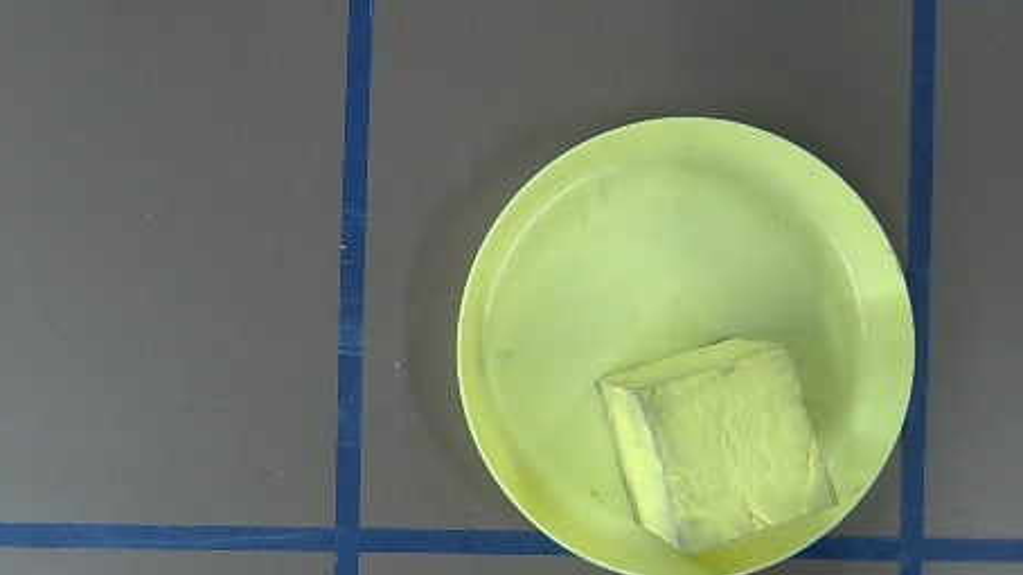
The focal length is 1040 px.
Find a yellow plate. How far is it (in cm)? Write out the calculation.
Position in the image: (668, 237)
Endpoints: (458, 349), (911, 349)
Size in pixels = 911 - 458 = 453 px
Physical size: about 18.5 cm
Depth = focal length * physical size / size in pixels = 1040 * 18.5 / 453 = 42.5 cm
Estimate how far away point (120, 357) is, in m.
0.421
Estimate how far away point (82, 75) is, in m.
0.418
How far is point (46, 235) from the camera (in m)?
0.419
